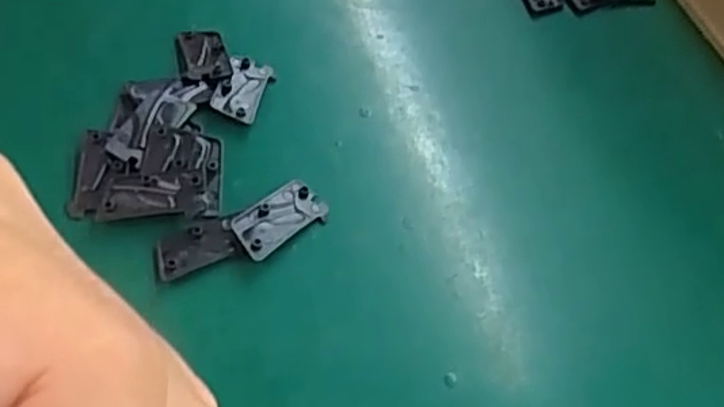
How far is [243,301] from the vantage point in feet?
0.769

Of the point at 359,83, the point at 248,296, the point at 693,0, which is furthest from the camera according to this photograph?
the point at 693,0

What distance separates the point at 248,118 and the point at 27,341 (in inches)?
8.00

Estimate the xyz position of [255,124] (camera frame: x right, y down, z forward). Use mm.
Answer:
(-39, -29, 281)

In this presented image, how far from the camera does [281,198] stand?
25.6 centimetres

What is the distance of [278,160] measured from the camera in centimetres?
27.0

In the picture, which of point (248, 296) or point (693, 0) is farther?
point (693, 0)

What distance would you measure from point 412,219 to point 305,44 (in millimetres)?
93

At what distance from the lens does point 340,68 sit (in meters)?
0.301

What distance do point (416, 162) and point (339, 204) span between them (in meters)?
0.034

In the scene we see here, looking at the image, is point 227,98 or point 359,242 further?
point 227,98

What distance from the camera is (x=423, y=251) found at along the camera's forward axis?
252mm

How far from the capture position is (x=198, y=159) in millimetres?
261

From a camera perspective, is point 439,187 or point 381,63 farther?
point 381,63

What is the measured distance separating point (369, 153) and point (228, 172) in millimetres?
50

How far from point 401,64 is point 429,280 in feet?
0.325

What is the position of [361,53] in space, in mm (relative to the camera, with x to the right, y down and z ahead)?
(0, -60, 307)

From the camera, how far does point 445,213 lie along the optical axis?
262 millimetres

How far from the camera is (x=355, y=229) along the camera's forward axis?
0.255 m

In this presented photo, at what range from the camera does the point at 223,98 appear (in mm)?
280

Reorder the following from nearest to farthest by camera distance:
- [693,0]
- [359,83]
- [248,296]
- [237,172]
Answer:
[248,296] < [237,172] < [359,83] < [693,0]

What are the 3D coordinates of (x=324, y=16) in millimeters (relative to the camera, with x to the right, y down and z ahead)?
(-15, -77, 320)

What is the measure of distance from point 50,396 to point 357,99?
221 mm
